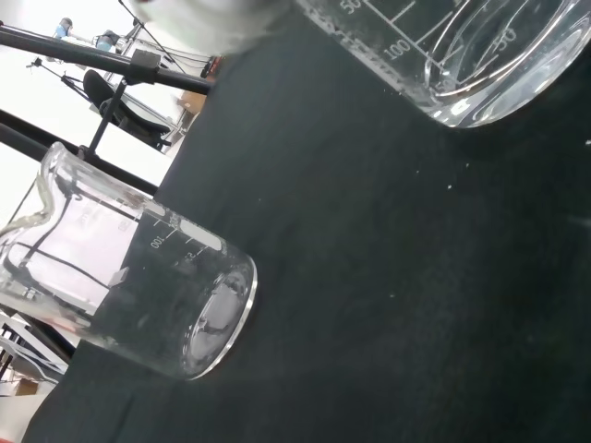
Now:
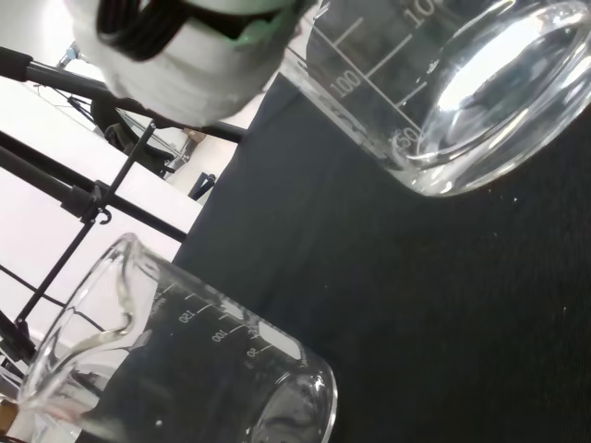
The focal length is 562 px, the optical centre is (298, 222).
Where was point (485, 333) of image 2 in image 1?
[363, 206]
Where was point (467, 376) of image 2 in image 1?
[346, 241]
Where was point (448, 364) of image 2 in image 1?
[335, 236]
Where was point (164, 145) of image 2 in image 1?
[161, 119]
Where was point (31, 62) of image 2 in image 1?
[3, 26]
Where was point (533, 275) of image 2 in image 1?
[401, 152]
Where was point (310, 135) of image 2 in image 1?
[263, 75]
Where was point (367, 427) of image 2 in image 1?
[275, 300]
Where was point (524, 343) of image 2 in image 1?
[386, 206]
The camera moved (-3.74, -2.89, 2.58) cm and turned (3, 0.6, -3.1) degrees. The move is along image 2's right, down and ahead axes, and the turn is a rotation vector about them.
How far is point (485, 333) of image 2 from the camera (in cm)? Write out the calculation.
In image 1: (363, 206)
Lens distortion: small
Corrected for the turn = (363, 206) rotated by (-3, -0.6, 3.1) degrees = (357, 239)
Shift in x = 357 - 485 = -128 px
Pixels from centre = 357 - 298 = 59 px
Depth = (focal length * move right - pixels from centre * move ahead) / shift = (562 * (-3.74) - 59 * 2.58) / (-128) = (-2101.88 - 152.22) / (-128) = -2254.1 / (-128) = 17.6 cm
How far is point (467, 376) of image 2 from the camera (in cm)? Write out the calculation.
In image 1: (346, 241)
Lens distortion: small
Corrected for the turn = (346, 241) rotated by (-3, -0.6, 3.1) degrees = (338, 273)
Shift in x = 338 - 467 = -129 px
Pixels from centre = 338 - 298 = 40 px
Depth = (focal length * move right - pixels from centre * move ahead) / shift = (562 * (-3.74) - 40 * 2.58) / (-129) = (-2101.88 - 103.2) / (-129) = -2205.08 / (-129) = 17.1 cm
